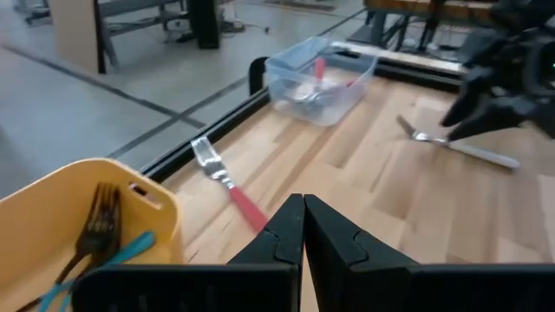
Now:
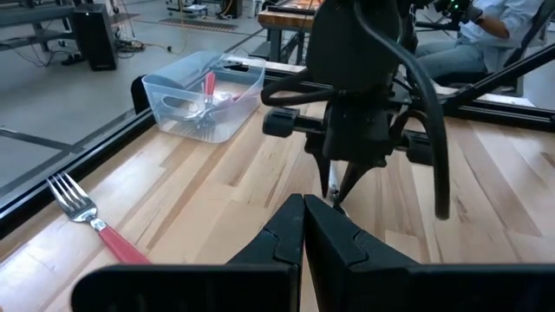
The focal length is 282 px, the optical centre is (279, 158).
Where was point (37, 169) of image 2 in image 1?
[152, 132]
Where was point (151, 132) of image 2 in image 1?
[265, 109]
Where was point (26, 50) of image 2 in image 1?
[152, 29]
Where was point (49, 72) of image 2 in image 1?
[167, 49]
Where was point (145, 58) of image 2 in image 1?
[245, 38]
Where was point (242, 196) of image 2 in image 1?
[348, 178]
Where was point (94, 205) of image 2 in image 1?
[224, 167]
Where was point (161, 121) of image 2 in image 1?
[275, 101]
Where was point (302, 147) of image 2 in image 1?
[408, 140]
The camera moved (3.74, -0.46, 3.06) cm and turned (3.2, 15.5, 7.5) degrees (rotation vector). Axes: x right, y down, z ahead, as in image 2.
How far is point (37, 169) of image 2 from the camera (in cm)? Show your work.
In image 1: (152, 132)
Lens distortion: small
Without the rotation = (152, 132) rotated by (-3.2, -15.5, -7.5) degrees = (43, 170)
Disparity in x = 43 − 37 = 6 px, too small to triangulate
Depth ≈ 164.9 cm
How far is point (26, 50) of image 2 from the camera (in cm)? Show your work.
In image 1: (152, 29)
Lens distortion: small
Without the rotation = (152, 29) rotated by (-3.2, -15.5, -7.5) degrees = (31, 51)
Disparity in x = 31 − 26 = 5 px, too small to triangulate
Depth ≈ 326.5 cm
